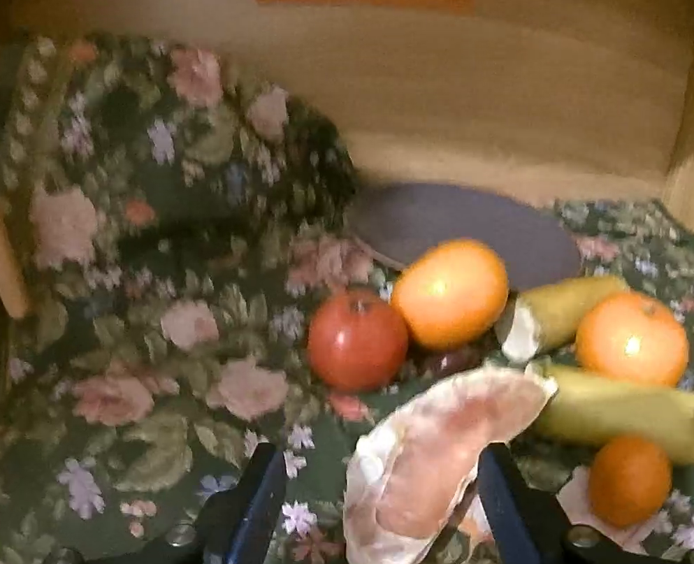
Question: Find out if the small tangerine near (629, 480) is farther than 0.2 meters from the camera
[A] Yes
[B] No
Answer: B

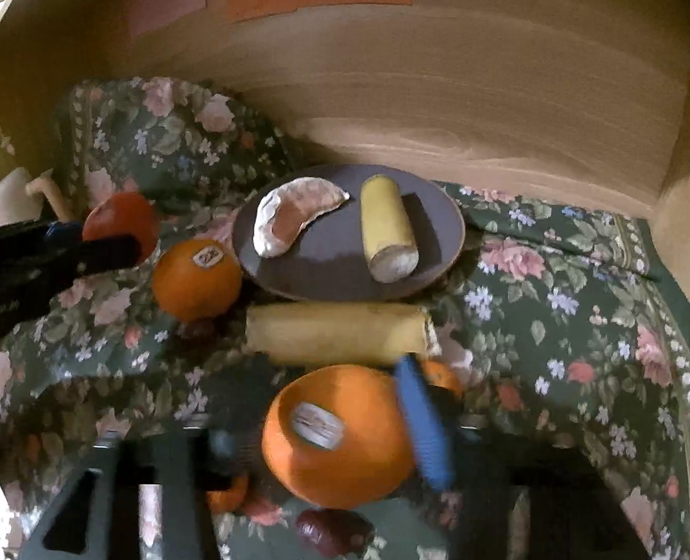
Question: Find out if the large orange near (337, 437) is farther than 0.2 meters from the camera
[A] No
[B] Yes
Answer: A

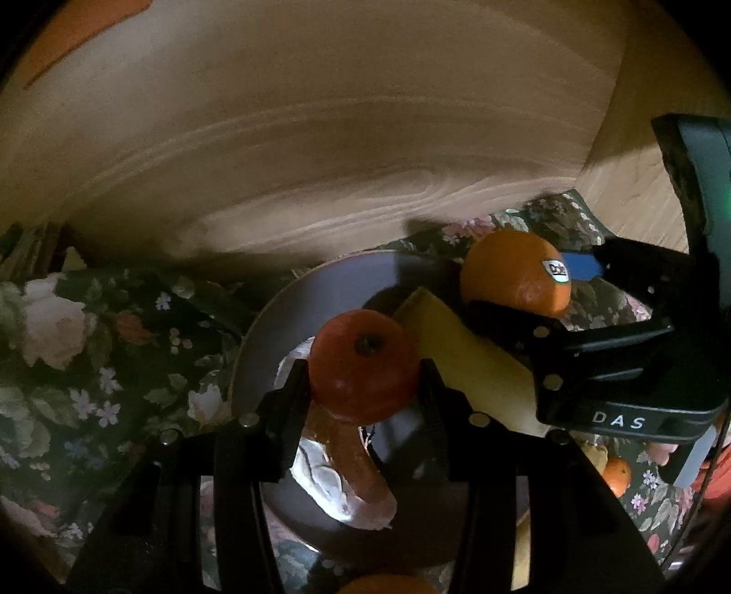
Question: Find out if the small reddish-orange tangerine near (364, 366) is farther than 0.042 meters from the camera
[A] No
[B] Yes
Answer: B

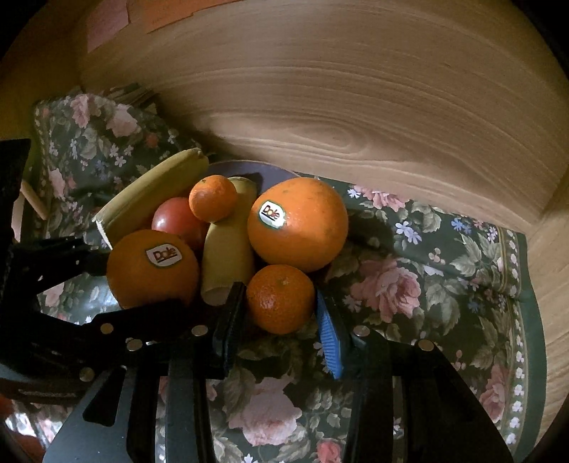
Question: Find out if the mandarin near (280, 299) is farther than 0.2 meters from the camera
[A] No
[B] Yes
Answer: A

